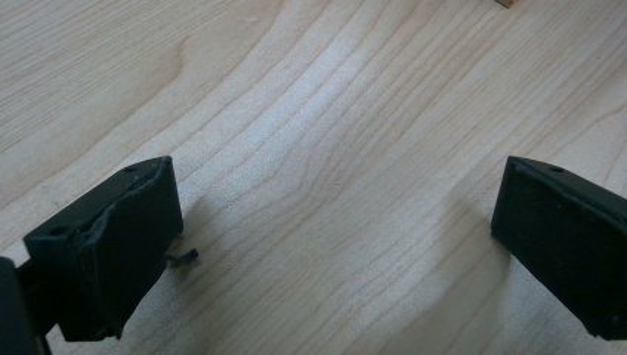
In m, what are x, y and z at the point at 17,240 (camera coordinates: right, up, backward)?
(-0.085, -0.018, -0.092)

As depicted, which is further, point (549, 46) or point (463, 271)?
point (549, 46)

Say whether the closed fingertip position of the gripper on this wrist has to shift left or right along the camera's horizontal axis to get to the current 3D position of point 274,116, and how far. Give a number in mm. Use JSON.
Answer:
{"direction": "left", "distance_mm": 23}

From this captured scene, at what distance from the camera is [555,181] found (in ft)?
0.218

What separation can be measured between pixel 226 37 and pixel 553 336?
0.463 ft

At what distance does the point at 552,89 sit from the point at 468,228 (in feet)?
0.213

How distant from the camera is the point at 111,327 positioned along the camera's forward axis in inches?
2.37

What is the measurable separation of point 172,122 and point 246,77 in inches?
1.18

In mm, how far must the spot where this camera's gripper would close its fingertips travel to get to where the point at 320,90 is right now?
38

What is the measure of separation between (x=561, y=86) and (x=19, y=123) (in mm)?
189

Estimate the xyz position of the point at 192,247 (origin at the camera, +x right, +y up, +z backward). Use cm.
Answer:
(-3.4, -2.0, -9.2)

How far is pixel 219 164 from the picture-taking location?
10.2 cm

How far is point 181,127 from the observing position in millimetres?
107

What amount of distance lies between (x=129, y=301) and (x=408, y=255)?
0.231ft

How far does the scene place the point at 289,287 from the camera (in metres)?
0.088

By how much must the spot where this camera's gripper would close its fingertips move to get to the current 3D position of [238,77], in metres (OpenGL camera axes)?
(-0.037, 0.042, -0.003)

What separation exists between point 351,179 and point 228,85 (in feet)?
0.182

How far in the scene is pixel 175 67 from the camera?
4.59 inches

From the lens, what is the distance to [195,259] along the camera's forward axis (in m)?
0.091

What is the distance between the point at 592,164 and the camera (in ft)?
0.338

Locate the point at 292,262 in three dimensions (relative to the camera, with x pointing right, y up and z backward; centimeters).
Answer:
(-0.6, -2.4, -9.1)

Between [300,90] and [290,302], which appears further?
[300,90]

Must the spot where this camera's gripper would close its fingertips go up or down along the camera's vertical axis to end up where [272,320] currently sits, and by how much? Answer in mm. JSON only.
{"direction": "down", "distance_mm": 31}

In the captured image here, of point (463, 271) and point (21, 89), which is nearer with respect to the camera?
point (463, 271)

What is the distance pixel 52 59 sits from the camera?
11.8 centimetres
